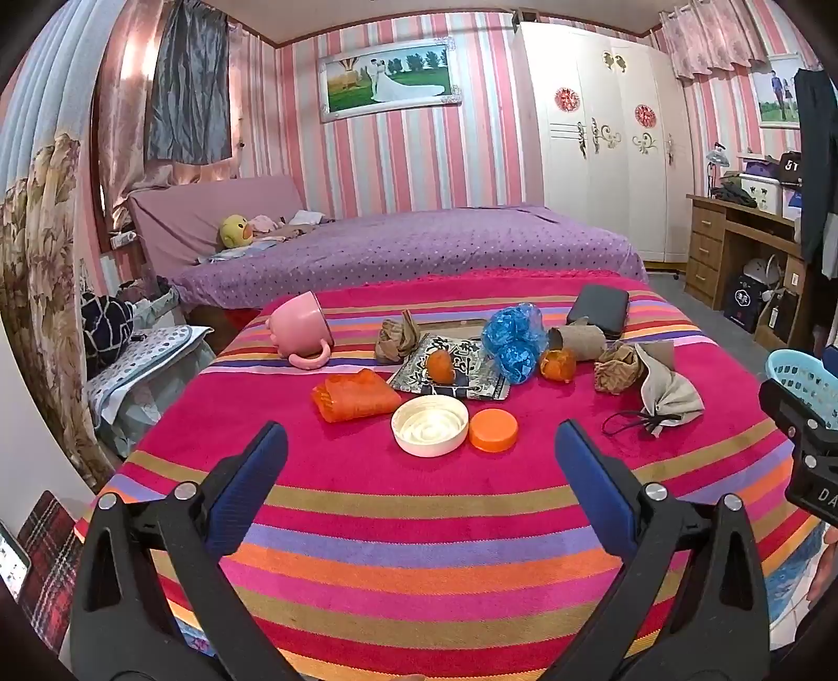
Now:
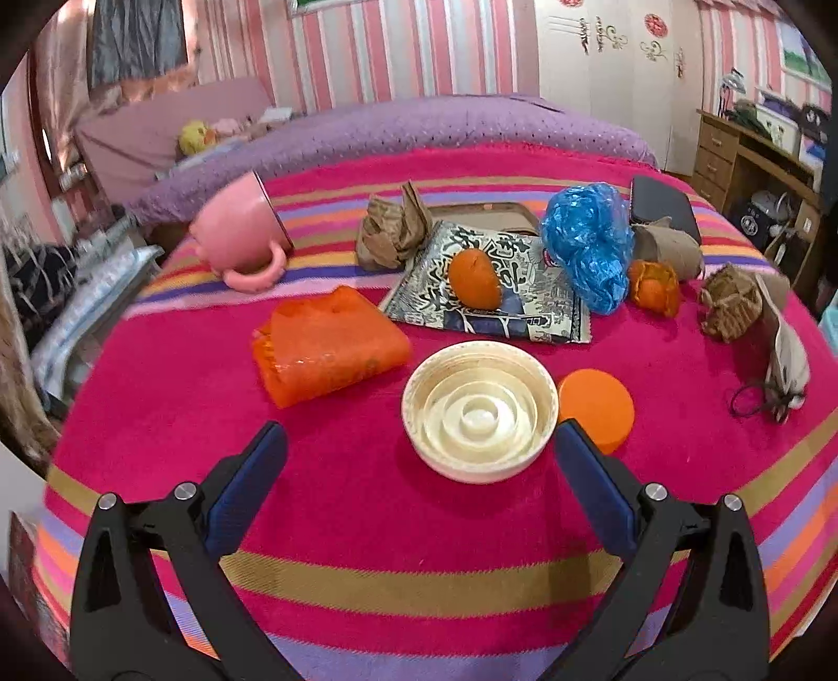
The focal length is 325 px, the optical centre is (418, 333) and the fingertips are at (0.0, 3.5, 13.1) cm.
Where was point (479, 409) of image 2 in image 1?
[431, 427]
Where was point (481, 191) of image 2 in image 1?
[461, 311]
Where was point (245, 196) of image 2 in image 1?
[306, 307]
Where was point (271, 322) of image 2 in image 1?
[324, 384]
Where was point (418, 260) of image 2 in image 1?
[411, 356]
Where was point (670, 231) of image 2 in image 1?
[580, 327]
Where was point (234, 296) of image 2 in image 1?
[294, 370]
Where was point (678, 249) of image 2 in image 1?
[582, 339]
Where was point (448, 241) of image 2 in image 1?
[430, 345]
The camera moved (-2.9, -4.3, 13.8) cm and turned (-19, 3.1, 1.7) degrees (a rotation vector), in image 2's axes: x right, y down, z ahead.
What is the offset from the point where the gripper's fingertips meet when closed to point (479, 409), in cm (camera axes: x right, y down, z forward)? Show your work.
Match in image 1: (431, 427)
Lens distortion: small
With the camera's turn undone = (431, 427) rotated by (19, -3.1, -1.7) degrees = (414, 317)
Shift in y = 317 - 409 = -92 px
Pixels from centre = 317 - 333 = -16 px
Depth = (focal length × move down - pixels from centre × move ahead) / shift = (325 × (-4.3) - (-16) × 13.8) / (-92) = (-1397.5 - (-220.8)) / (-92) = -1176.7 / (-92) = 12.8 cm
Right of the camera = (x - centre x) × depth / focal length = (479 - 418) × 12.8 / 325 = 2.4 cm
Down from the camera = (y - centre y) × depth / focal length = (409 - 333) × 12.8 / 325 = 3.0 cm
Offset = (right, down, depth) - fingertips = (2.4, 3.0, 12.8) - (0.0, 3.5, 13.1) = (2.4, -0.5, -0.3) cm
If I closed now, would that point be between the fingertips? maybe
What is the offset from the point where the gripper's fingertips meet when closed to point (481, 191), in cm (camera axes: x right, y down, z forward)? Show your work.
Match in image 1: (461, 311)
Lens distortion: too large to triangulate
Depth by eye ≈ 29.7 cm
Right of the camera ≈ 6.2 cm
Down from the camera ≈ -14.1 cm
Offset = (right, down, depth) - fingertips = (6.2, -14.1, 29.7) - (0.0, 3.5, 13.1) = (6.2, -17.6, 16.6) cm
If I closed now, would that point be between the fingertips? no
